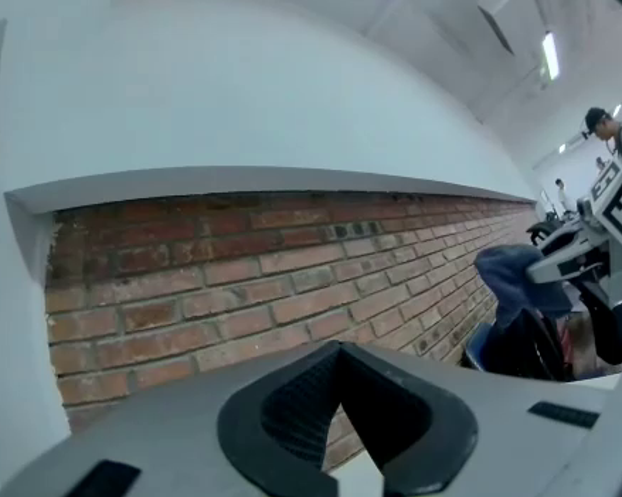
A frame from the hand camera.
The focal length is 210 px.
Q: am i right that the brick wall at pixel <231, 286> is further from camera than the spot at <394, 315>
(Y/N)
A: N
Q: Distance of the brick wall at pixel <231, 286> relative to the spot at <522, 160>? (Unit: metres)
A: That's roughly 4.384 metres.
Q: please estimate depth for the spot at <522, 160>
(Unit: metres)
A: Looks like 2.401 metres.
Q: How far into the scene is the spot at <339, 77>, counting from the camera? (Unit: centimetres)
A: 72.3 centimetres from the camera.
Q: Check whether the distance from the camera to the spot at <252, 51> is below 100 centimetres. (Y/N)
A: Y
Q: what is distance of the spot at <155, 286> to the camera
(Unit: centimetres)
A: 38.7 centimetres or so.
